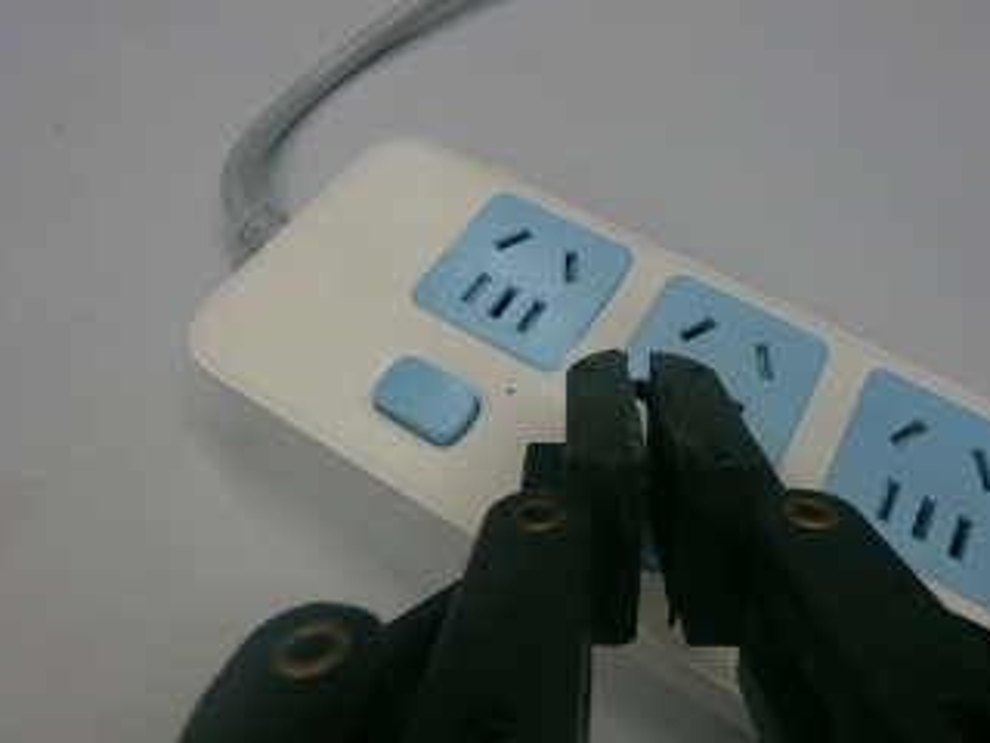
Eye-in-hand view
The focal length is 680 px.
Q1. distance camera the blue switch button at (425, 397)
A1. 0.12 m

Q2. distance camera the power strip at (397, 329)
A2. 0.13 m

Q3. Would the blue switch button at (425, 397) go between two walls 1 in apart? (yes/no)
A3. yes

